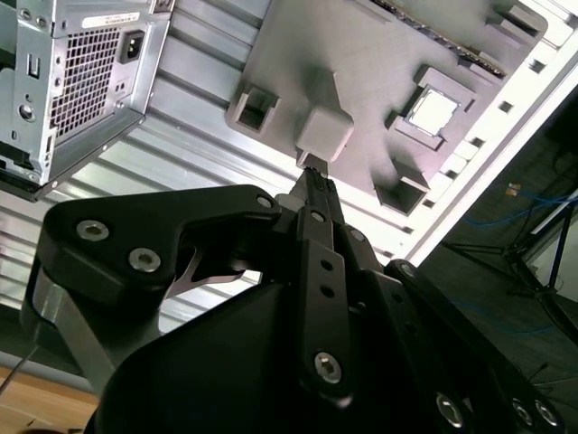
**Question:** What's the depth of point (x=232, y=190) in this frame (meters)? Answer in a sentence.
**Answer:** The estimated depth of point (x=232, y=190) from the camera is 0.114 metres.

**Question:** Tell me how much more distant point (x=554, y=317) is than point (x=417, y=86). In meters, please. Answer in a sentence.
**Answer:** Point (x=554, y=317) is farther from the camera than point (x=417, y=86) by 0.735 metres.

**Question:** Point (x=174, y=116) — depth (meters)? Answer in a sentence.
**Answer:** Measured from the camera, point (x=174, y=116) is 0.361 metres away.

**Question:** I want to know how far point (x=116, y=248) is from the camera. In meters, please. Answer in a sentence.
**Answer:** Along the camera's viewing axis, point (x=116, y=248) is 0.073 metres out.

